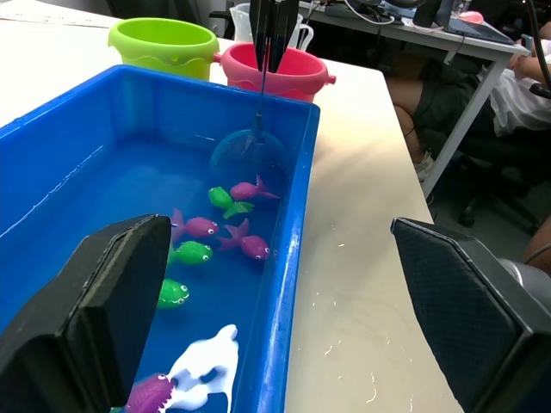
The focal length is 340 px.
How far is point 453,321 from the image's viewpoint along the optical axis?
0.069 meters

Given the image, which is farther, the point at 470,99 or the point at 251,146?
the point at 470,99

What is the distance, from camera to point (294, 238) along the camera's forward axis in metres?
0.179

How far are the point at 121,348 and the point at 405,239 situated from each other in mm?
72

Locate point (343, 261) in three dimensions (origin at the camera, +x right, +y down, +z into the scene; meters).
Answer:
(0.056, 0.045, 0.274)

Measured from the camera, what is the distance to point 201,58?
1.145 feet

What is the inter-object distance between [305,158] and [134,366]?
18.6cm

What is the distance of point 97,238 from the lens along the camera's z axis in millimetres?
70

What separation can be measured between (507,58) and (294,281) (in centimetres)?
119.5

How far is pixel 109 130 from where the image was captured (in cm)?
30.3

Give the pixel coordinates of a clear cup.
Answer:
[240, 21]

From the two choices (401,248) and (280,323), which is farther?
(280,323)

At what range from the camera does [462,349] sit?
2.61 inches

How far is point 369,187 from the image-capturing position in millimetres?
377

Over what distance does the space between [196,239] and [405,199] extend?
0.237 metres

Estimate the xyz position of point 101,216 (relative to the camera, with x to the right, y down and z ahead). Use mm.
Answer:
(-126, 7, 246)

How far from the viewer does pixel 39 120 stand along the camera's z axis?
218 mm

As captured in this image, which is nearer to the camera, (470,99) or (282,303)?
(282,303)
